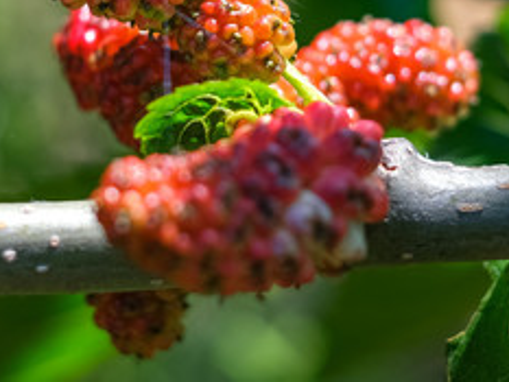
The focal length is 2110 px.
[INFO] the unripe mulberry located at (250, 204) depth: 0.158 m.
[INFO] distance camera to the spot at (363, 197): 0.163 m.
[INFO] depth to the spot at (221, 42): 0.175 m.
